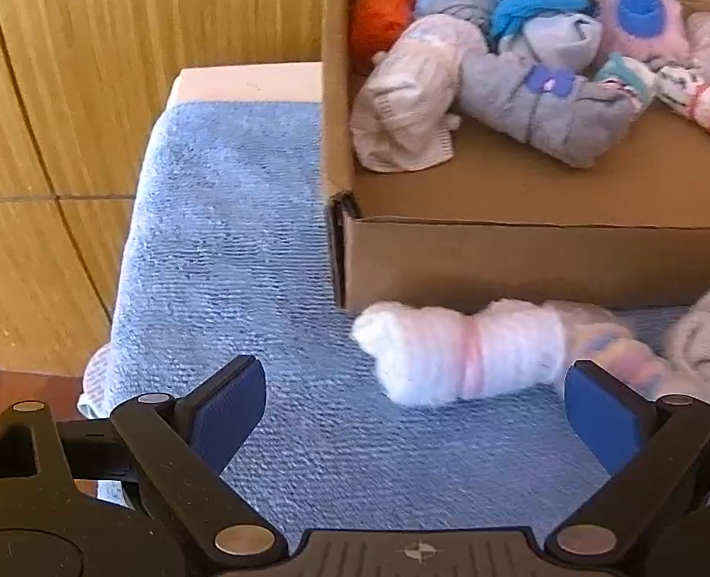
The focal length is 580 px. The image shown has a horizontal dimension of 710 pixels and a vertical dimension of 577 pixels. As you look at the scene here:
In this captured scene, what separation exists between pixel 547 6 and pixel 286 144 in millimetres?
149

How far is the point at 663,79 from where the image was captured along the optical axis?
0.267m

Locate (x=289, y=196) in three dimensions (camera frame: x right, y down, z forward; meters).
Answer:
(-0.027, -0.037, 0.233)

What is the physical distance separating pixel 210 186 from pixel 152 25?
0.594ft

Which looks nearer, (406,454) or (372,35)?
(406,454)

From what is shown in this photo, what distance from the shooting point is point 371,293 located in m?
0.182

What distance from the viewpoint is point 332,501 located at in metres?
0.160

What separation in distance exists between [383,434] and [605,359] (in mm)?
71

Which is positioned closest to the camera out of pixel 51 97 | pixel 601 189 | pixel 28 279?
pixel 601 189

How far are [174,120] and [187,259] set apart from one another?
0.090m

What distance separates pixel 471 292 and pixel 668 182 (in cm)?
13.8

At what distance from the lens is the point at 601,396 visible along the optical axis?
0.363 ft

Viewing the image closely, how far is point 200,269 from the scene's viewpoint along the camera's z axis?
20.9cm

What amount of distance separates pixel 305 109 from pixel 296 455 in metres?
0.169

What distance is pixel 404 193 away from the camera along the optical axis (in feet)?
0.766

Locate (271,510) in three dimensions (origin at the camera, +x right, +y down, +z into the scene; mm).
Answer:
(-25, 64, 157)

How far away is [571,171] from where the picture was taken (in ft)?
0.803

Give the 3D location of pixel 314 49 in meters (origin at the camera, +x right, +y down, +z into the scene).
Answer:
(-0.029, -0.155, 0.355)

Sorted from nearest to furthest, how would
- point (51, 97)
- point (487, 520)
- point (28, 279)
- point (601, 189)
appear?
point (487, 520) → point (601, 189) → point (51, 97) → point (28, 279)

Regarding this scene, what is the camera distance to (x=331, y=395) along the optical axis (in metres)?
0.181

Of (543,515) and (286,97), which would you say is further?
(286,97)

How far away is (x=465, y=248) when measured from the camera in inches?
6.44
